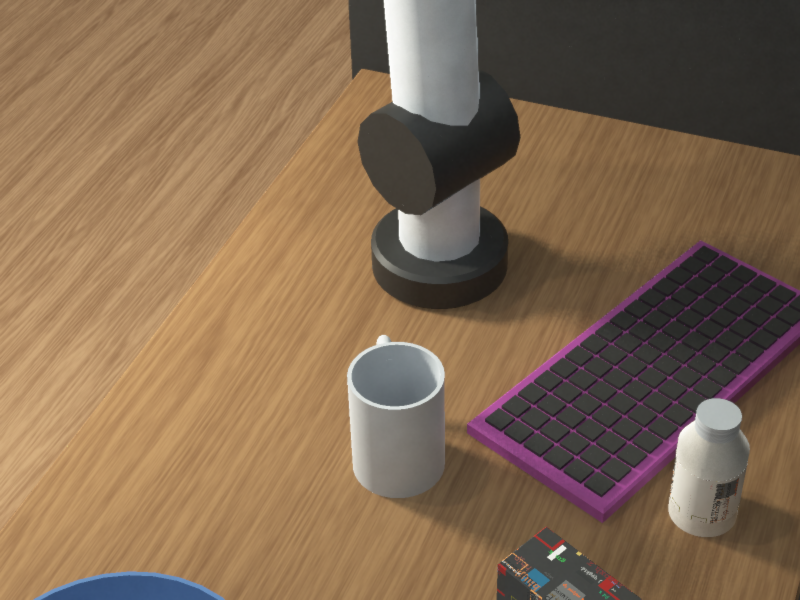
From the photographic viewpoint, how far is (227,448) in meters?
1.100

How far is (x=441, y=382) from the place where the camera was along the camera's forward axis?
1.018m

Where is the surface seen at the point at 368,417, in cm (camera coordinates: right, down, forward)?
(-2.2, 8.2, 101.2)

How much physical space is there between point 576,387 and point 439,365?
5.49 inches

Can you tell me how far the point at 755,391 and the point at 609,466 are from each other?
15.6 centimetres

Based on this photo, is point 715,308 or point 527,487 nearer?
point 527,487

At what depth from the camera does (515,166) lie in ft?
4.481

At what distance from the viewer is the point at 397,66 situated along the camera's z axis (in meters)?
1.106

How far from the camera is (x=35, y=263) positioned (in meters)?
2.405

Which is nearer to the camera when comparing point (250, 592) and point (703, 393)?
point (250, 592)

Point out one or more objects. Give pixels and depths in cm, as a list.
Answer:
- bottle (709,470): 98.1 cm

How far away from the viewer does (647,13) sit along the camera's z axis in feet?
4.384

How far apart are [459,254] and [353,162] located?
21.3 cm

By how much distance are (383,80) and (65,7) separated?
174.8 centimetres

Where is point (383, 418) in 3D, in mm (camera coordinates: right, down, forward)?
(-11, 82, 1006)

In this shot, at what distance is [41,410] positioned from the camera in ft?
7.039

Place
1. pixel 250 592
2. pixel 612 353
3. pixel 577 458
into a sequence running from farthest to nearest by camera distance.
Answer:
pixel 612 353 → pixel 577 458 → pixel 250 592

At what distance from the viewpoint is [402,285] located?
1205 mm
